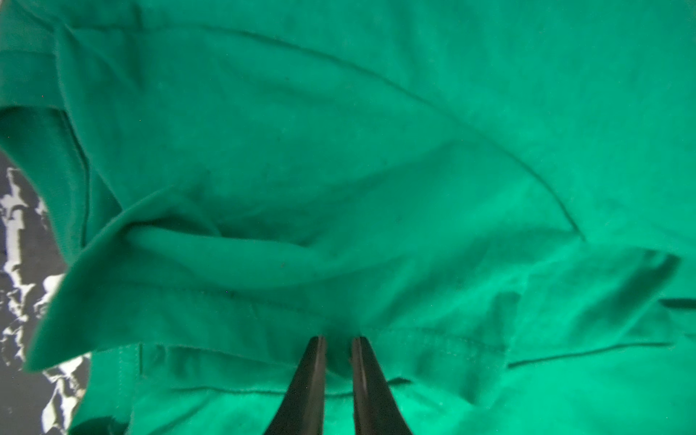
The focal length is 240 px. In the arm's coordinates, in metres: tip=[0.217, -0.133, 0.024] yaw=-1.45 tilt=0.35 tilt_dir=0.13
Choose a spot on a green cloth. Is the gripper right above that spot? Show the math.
Green cloth: at (414, 174)
Spot straight below the gripper: (341, 345)
Gap right in the picture ~ 0.028 m
Gap up in the picture ~ 0.064 m
Picture right, in the arm's axes = (cos(yaw), sin(yaw)) = (cos(-1.45), sin(-1.45)) = (0.121, -0.993)
Picture up, in the arm's axes = (-sin(yaw), cos(yaw)) = (0.993, 0.121)
Move = gap right * picture right + gap up * picture up = 0.028 * (0.121, -0.993) + 0.064 * (0.993, 0.121) = (0.067, -0.020) m
New position = tip + move = (0.217, -0.133) + (0.067, -0.020) = (0.284, -0.153) m
Length of the move = sqrt(0.067**2 + (-0.020)**2) = 0.070 m
Lined up (within 0.02 m)? 0.070 >= 0.02, so no
